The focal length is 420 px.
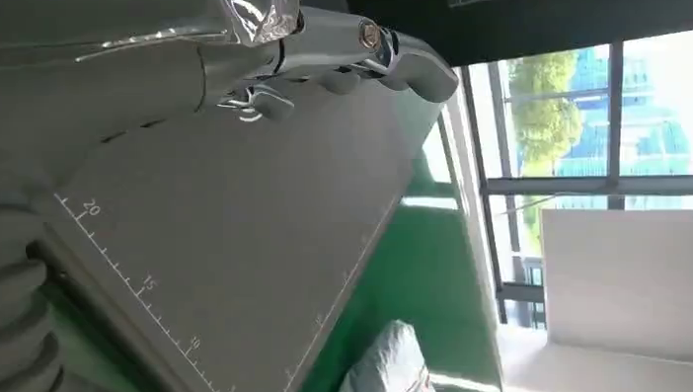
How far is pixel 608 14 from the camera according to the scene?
0.307 metres

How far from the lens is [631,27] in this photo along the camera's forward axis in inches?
12.01

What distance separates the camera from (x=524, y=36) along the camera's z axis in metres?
0.335

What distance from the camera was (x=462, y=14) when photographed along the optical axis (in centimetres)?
34.5

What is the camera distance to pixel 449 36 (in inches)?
14.07
